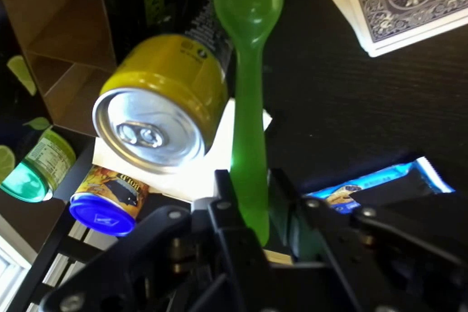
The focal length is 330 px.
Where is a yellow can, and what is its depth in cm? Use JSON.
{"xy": [161, 103], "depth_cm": 13.5}
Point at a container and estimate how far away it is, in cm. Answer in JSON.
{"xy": [107, 201], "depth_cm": 38.6}
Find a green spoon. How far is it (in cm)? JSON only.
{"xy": [248, 4], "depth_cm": 15.6}
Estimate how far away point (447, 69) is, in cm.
22.8
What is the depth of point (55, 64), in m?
0.186
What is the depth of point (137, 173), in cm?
41.3
